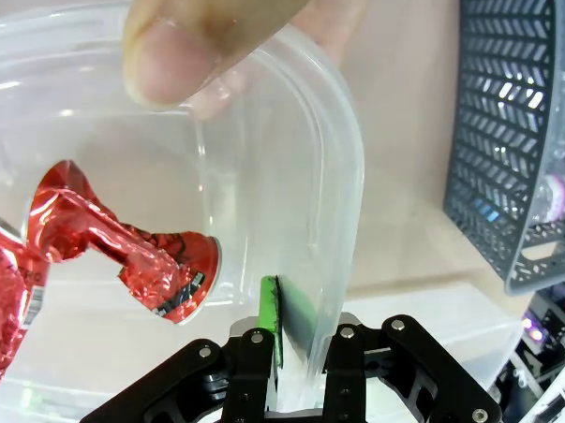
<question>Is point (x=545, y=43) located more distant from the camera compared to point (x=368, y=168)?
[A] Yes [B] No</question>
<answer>B</answer>
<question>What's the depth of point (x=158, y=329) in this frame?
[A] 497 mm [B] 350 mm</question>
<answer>B</answer>
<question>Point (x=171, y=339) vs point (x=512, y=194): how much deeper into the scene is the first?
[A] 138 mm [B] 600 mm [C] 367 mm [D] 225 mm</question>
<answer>A</answer>
